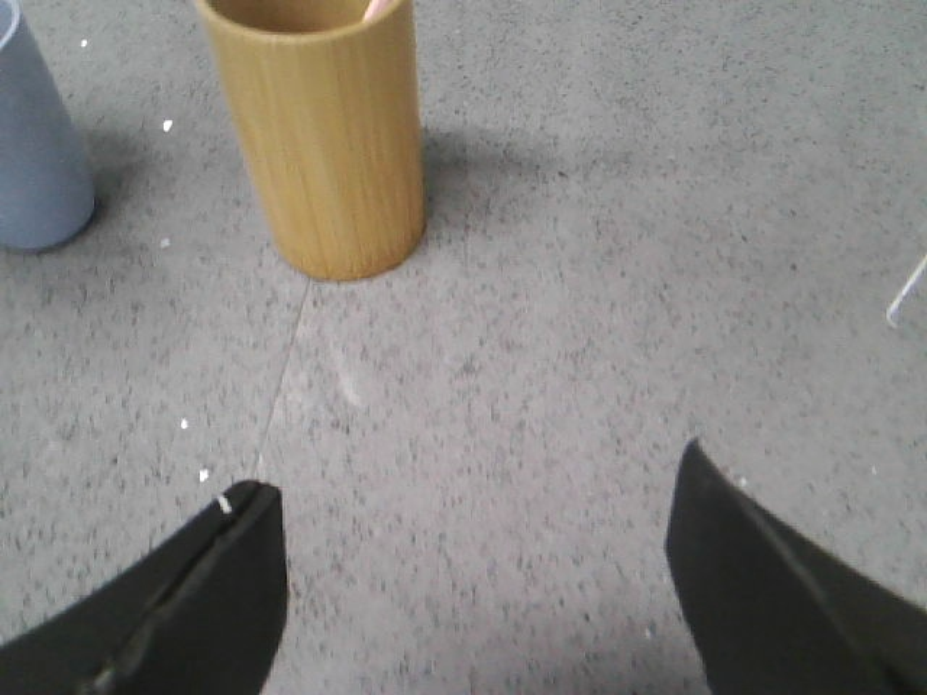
Q: is the blue cup on the gripper's right side
Return JSON.
A: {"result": false}
Q: How far to go forward till I'm level with the blue cup, in centimeters? Return JSON.
A: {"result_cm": 24.2}
